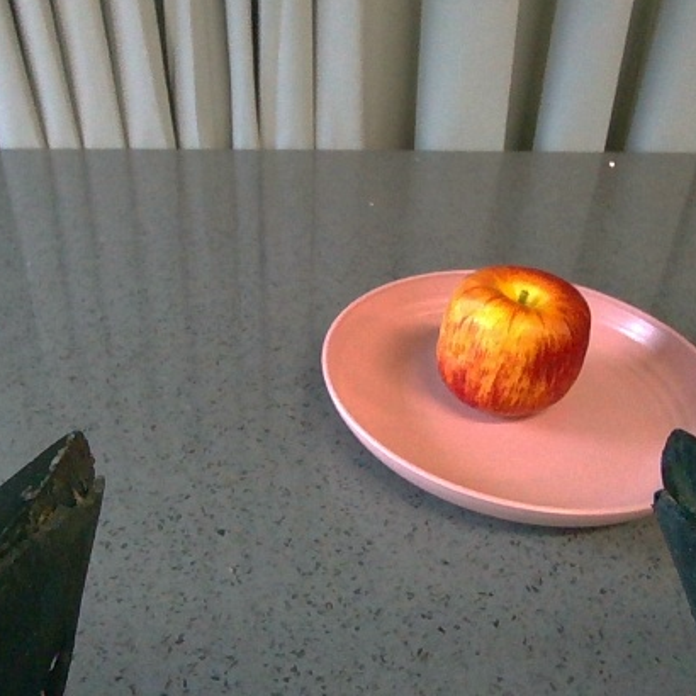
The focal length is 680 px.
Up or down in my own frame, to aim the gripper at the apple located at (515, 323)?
You'd move down.
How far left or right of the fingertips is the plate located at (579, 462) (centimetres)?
Probably 11.7 centimetres to the right.
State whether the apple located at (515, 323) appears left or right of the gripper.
Hmm, right.
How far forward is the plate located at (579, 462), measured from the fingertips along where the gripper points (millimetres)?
Approx. 152 millimetres.
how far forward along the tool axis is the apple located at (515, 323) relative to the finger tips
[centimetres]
It's 17.6 centimetres.
